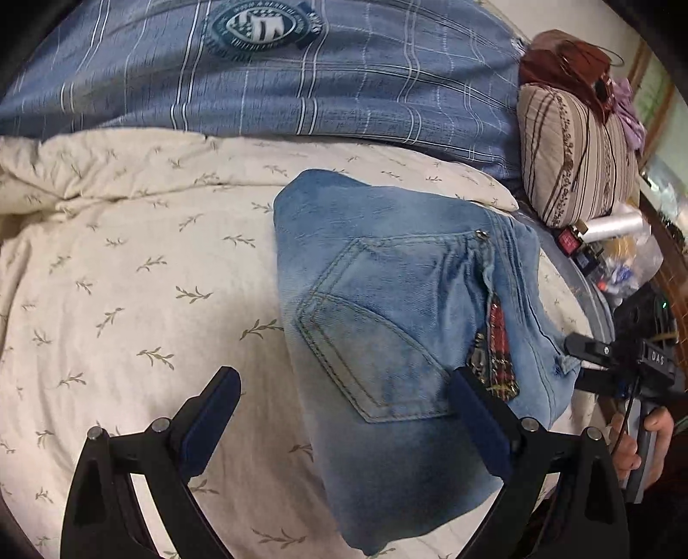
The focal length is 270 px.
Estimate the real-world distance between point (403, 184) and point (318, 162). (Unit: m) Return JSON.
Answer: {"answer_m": 0.106}
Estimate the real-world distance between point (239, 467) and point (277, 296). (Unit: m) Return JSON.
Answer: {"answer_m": 0.107}
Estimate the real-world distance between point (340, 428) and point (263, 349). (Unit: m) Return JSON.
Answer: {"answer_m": 0.066}
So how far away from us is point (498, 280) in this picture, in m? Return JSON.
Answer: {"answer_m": 0.152}
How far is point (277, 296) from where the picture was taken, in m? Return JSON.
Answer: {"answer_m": 0.168}
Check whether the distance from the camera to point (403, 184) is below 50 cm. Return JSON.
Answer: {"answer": true}
